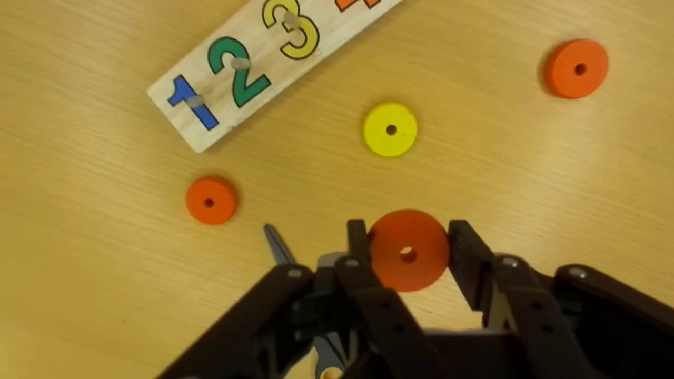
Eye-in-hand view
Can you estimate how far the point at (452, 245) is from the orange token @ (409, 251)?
It comes to 1.8 cm.
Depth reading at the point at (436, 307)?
It's 31.6 cm away.
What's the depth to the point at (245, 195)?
It's roughly 28.9 cm from the lens.
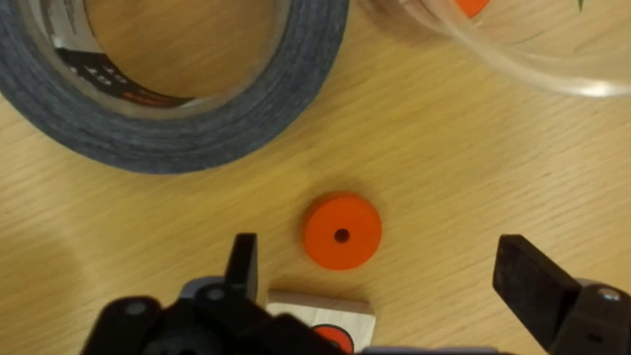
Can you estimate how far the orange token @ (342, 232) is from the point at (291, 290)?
It comes to 4.0 cm.
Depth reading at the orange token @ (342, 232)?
It's 20.9 cm away.
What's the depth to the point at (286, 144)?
It's roughly 20.0 cm from the lens.
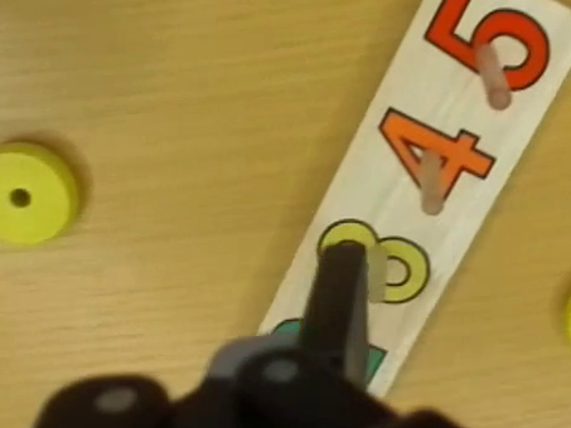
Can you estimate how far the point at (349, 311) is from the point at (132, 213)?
It comes to 22.8 cm.
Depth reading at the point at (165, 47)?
It's 32.4 cm away.
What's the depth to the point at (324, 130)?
It's roughly 32.7 cm from the lens.
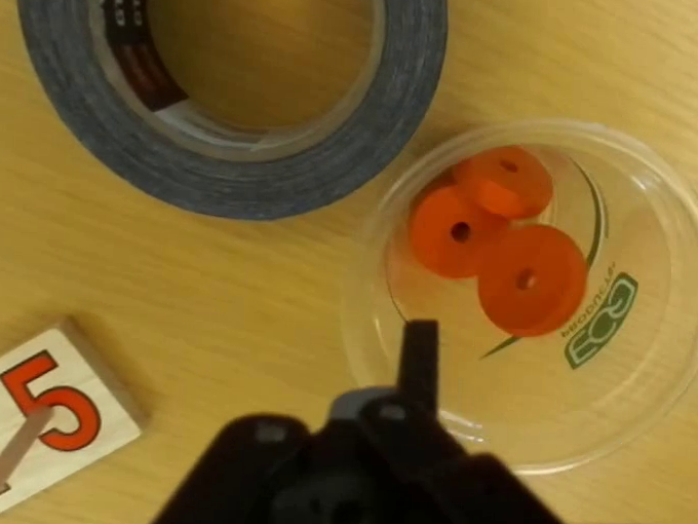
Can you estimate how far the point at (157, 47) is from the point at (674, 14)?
It comes to 18.4 cm.
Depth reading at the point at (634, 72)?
It's 26.7 cm away.
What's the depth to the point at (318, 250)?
It's roughly 29.3 cm from the lens.
